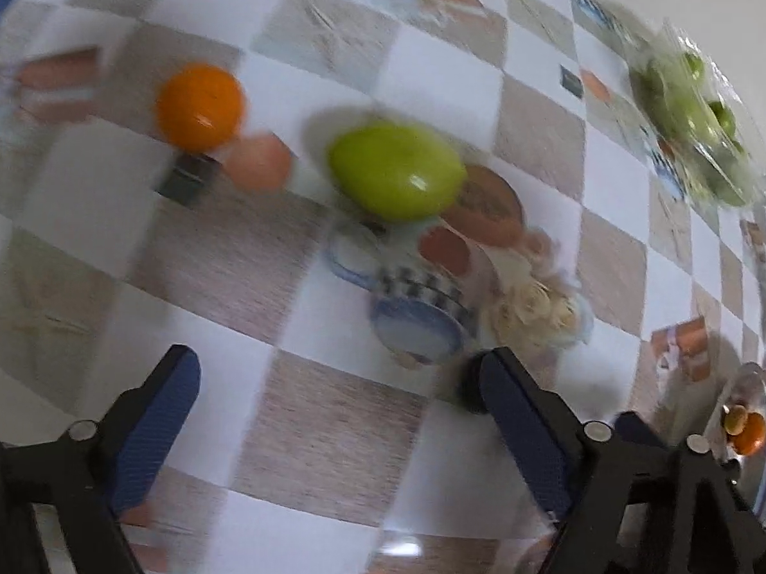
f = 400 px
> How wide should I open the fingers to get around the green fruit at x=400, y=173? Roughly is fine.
about 0.05 m
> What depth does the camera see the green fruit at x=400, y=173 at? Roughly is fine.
about 0.14 m
